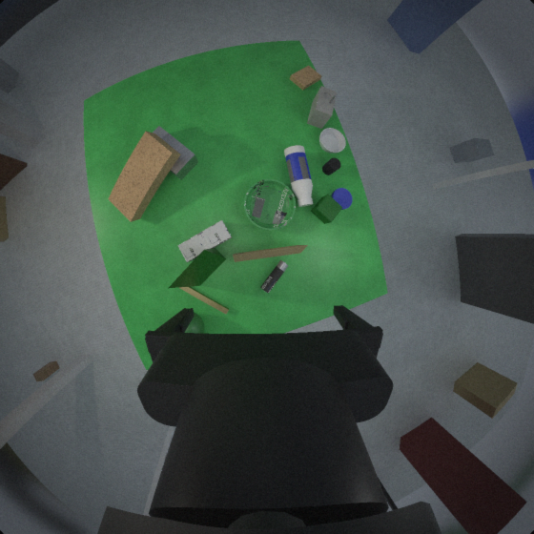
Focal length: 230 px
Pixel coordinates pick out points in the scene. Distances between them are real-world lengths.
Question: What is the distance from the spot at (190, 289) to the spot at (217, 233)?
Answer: 133 mm

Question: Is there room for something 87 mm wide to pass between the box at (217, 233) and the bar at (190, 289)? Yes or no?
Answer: no

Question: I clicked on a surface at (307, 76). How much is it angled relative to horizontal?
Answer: 1 degree

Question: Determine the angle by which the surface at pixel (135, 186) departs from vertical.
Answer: 70 degrees

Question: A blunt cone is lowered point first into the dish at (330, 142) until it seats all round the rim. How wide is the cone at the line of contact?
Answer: 59 mm

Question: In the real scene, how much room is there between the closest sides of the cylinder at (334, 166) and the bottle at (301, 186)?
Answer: 40 mm

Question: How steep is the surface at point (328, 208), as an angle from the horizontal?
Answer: 0 degrees

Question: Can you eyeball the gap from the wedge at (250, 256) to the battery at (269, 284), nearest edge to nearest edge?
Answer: 10 mm

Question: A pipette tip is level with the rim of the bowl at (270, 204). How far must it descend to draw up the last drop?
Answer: 23 mm

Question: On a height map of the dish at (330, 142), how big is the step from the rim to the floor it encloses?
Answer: 22 mm

